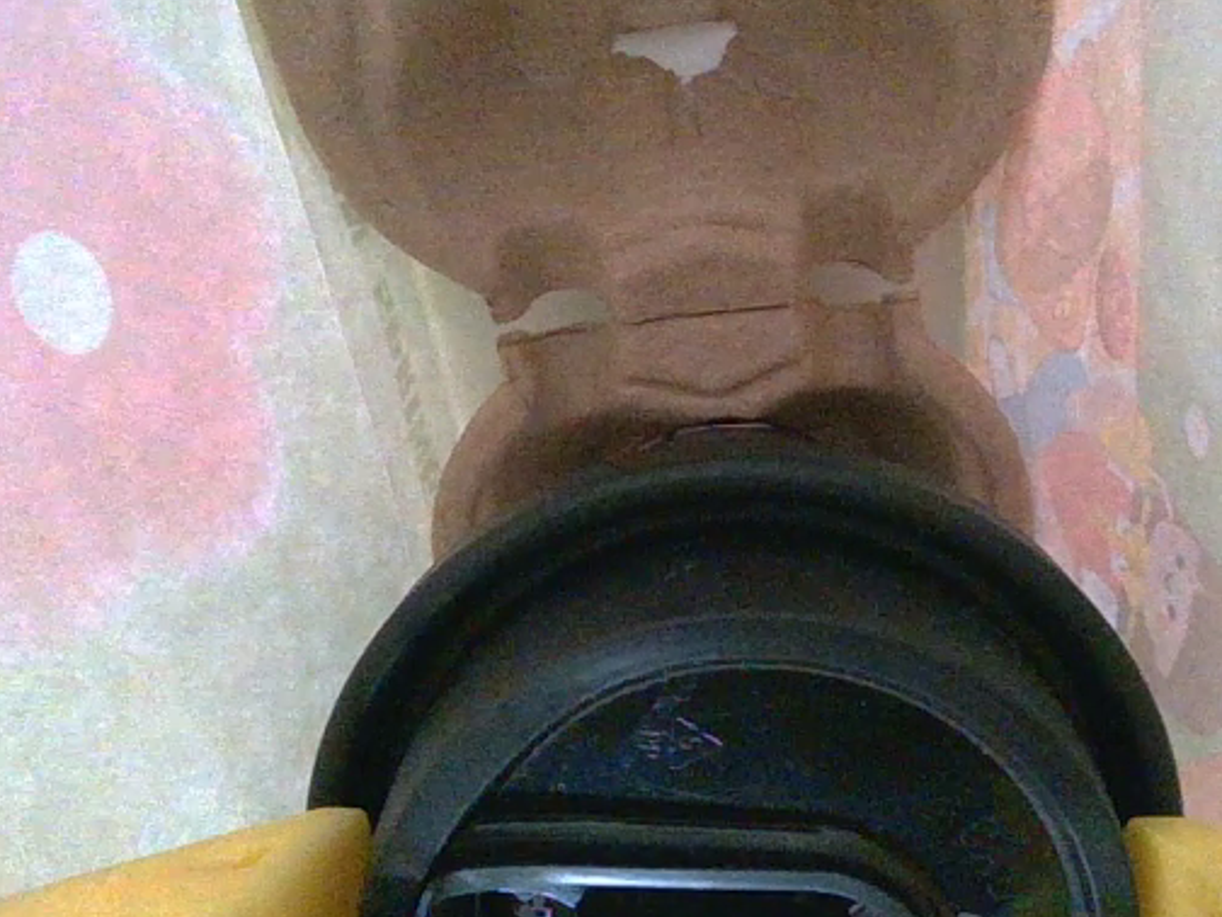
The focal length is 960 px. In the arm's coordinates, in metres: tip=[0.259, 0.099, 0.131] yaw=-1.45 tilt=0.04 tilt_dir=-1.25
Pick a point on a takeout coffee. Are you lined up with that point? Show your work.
Takeout coffee: at (767, 631)
Where the gripper would land: (747, 861)
Error right in the picture ≈ 0.002 m
Error up in the picture ≈ 0.029 m
Picture right, in the arm's axes = (cos(yaw), sin(yaw)) = (cos(-1.45), sin(-1.45)) = (0.121, -0.993)
Picture up, in the arm's axes = (-sin(yaw), cos(yaw)) = (0.993, 0.121)
Move = error right * picture right + error up * picture up = 0.002 * (0.121, -0.993) + 0.029 * (0.993, 0.121) = (0.029, 0.002) m
Target = tip + move = (0.259, 0.099) + (0.029, 0.002) = (0.288, 0.101) m
Length of the move = sqrt(0.029^2 + 0.002^2) = 0.029 m
Lined up (within 0.02 m)? 0.029 >= 0.02, so no
